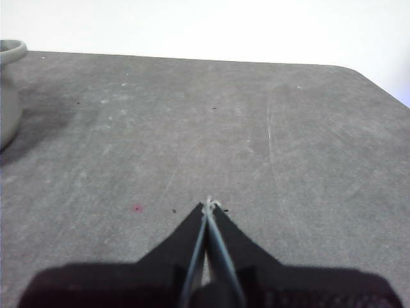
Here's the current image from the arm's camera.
[request] tcp to the pot @ x=8, y=89 along the approach axis, how far
Measure in millimetres.
[reply] About 234 mm
[request] For the next grasp on the pot @ x=8, y=89, shift left or shift right?
[reply] Left
[request] In the wrist cam, what up/down offset separates the end effector's pointing axis from the pot @ x=8, y=89? Measure in millimetres.
[reply] 20 mm up
